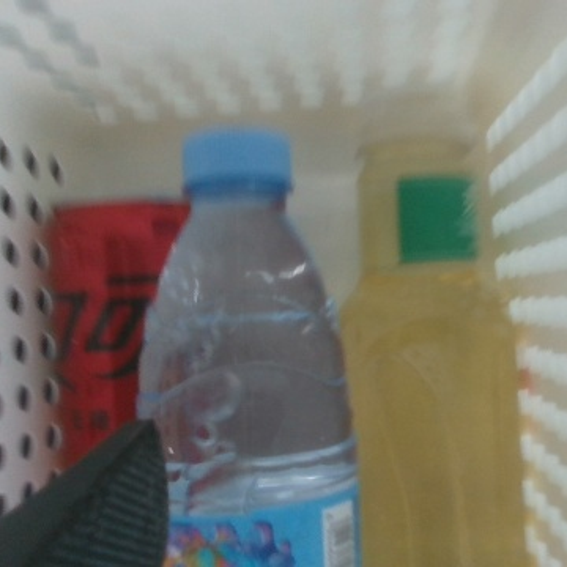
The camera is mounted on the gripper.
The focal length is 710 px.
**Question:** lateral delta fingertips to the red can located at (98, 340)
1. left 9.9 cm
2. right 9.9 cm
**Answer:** 1

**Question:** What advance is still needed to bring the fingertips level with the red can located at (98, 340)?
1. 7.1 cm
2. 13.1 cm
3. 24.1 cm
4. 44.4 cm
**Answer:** 2

